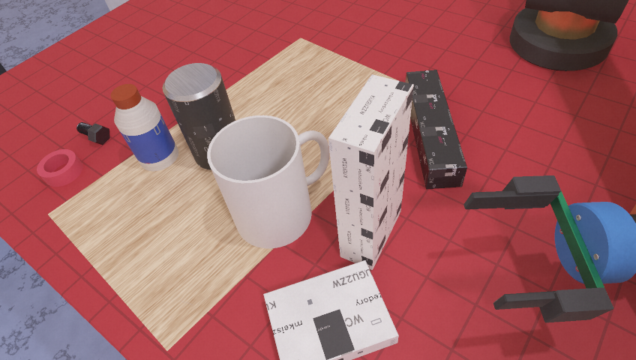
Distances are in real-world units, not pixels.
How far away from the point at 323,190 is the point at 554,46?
1.258ft

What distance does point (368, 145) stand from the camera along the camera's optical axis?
1.018 ft

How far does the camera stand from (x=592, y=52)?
0.586 meters

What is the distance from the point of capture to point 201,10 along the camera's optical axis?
0.816m

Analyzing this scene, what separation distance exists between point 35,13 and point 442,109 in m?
2.660

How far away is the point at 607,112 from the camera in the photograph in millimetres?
555

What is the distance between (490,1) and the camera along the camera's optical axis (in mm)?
747

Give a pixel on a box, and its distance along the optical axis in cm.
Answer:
(435, 133), 51.0 cm

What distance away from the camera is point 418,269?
1.447 ft

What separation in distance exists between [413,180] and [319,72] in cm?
24.9

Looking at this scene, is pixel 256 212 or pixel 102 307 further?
pixel 102 307

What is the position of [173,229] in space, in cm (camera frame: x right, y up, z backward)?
(-16.7, -5.8, -50.0)

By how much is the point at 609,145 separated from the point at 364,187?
365 millimetres

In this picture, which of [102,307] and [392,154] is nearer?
[392,154]

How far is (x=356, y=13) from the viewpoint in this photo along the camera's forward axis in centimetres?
76.0

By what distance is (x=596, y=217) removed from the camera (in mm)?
332

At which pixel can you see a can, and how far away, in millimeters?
[199, 106], 467 millimeters

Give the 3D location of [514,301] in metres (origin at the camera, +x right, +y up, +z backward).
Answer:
(0.142, -0.088, -0.312)

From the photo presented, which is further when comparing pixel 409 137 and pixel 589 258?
pixel 409 137
